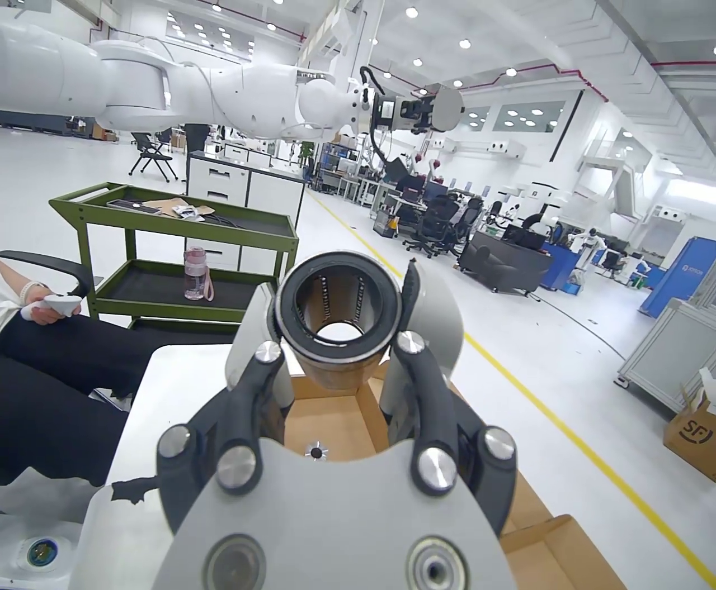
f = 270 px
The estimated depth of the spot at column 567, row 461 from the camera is 1.2 meters.
